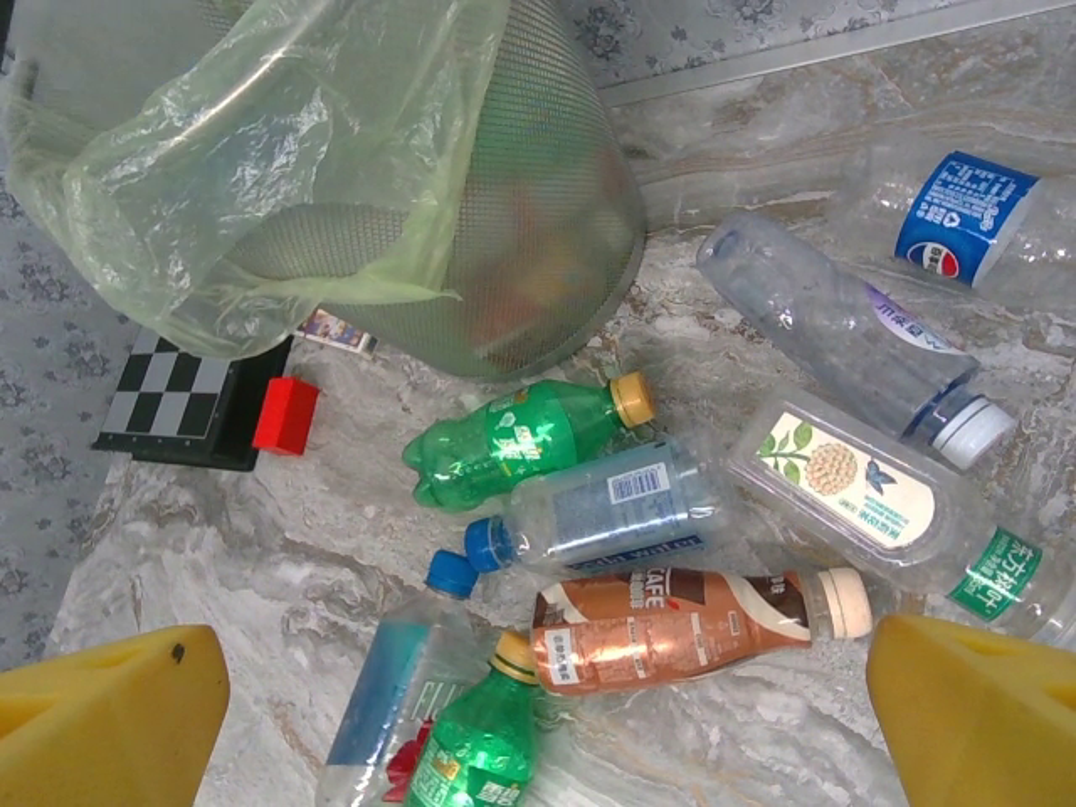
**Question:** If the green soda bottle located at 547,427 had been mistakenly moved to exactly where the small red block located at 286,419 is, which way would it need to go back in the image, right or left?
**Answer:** right

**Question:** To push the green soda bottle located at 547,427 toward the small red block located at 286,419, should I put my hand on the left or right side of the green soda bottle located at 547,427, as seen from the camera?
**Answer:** right

